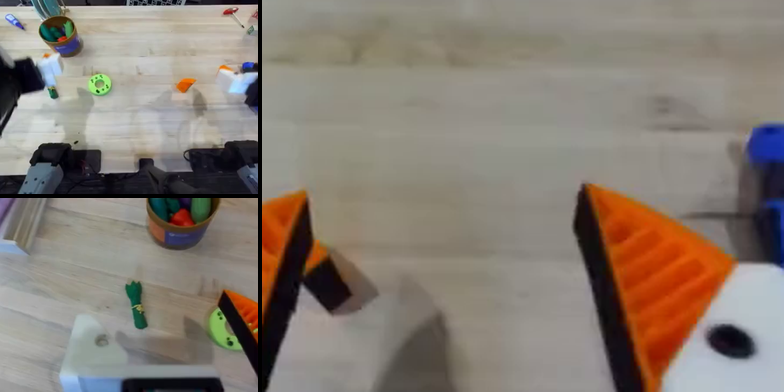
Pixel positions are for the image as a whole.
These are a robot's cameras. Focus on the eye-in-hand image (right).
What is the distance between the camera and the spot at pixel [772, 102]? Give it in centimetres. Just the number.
46.2
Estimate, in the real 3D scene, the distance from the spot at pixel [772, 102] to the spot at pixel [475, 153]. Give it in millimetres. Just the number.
205
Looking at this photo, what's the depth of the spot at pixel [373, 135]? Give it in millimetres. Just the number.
426
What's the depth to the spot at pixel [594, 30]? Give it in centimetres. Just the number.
47.2
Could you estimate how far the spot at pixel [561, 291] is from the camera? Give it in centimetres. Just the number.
40.0
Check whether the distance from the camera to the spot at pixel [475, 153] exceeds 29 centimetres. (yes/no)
Yes.
